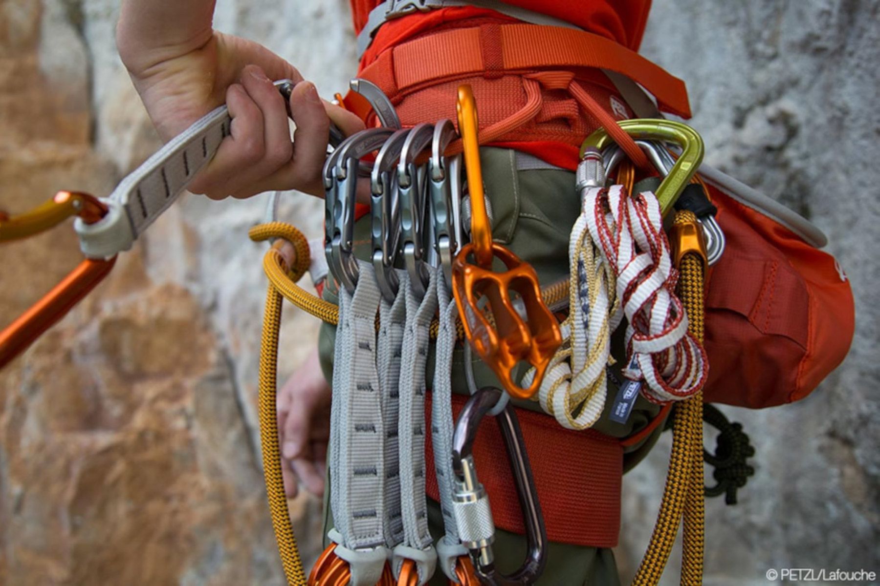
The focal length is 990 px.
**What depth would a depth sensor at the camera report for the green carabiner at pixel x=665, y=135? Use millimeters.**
Approximately 577 millimetres.

